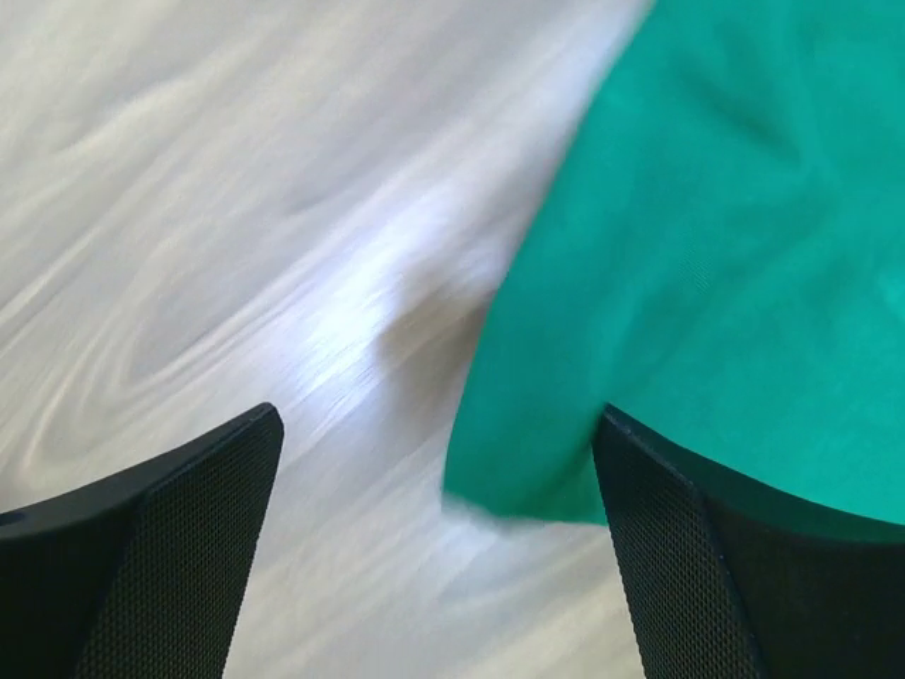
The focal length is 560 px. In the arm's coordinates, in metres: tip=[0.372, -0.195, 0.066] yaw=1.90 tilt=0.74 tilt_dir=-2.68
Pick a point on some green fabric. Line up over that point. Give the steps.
Green fabric: pixel (704, 283)
Going straight down, the gripper lands at: (454, 380)
Offset right in the image ≈ 0.082 m
Offset up in the image ≈ 0.034 m
Image right, in the arm's axes = (cos(yaw), sin(yaw)) = (cos(1.90), sin(1.90)) = (-0.323, 0.946)
Image up, in the arm's axes = (-sin(yaw), cos(yaw)) = (-0.946, -0.323)
Move = offset right · image right + offset up · image up = 0.082 · (-0.323, 0.946) + 0.034 · (-0.946, -0.323) = (-0.059, 0.067) m
New position = tip + move = (0.372, -0.195) + (-0.059, 0.067) = (0.313, -0.128) m
Length of the move = √((-0.059)² + 0.067²) = 0.089 m
Lined up to begin with (within 0.02 m)? 0.089 ≥ 0.02, so no
